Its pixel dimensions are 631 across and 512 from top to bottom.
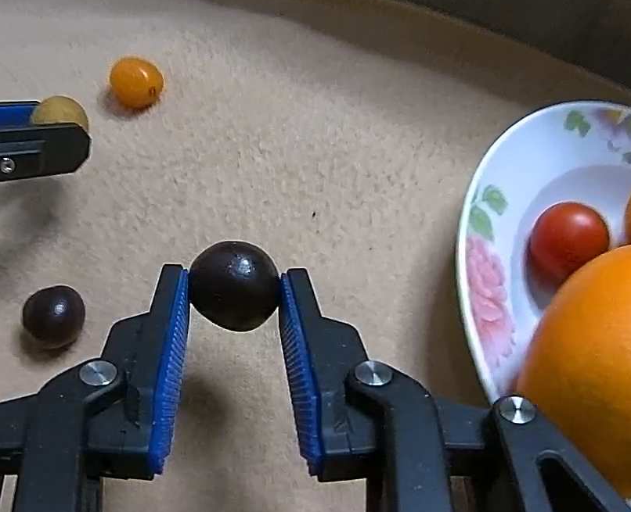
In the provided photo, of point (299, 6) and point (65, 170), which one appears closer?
point (65, 170)

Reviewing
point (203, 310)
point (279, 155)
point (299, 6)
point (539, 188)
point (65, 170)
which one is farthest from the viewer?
point (299, 6)

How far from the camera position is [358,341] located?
9.7cm

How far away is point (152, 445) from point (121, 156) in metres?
0.161

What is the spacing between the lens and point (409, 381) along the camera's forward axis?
0.083 metres

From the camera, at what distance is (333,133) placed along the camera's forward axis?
0.687 feet

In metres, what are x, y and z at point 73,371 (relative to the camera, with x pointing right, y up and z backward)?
(-0.041, -0.022, -0.076)

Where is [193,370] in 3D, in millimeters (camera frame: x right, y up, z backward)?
(-39, -40, -157)

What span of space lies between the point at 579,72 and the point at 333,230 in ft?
0.536

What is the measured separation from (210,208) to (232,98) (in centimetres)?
6.3

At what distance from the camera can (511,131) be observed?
0.177m

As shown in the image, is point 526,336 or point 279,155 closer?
point 526,336

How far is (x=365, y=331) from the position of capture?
168mm

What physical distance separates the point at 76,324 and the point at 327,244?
9.6cm

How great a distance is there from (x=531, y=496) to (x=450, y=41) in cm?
22.8

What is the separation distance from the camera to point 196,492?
5.38 inches

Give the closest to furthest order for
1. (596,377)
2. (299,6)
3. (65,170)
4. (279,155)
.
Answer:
(596,377), (65,170), (279,155), (299,6)

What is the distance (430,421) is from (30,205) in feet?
0.605

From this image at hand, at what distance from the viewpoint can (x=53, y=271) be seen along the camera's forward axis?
17.0 centimetres

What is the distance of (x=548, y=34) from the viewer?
20.9 centimetres

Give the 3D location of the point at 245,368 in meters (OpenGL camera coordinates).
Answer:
(-0.022, -0.038, -0.159)

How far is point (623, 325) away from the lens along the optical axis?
3.59 inches

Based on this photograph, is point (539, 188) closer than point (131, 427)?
No
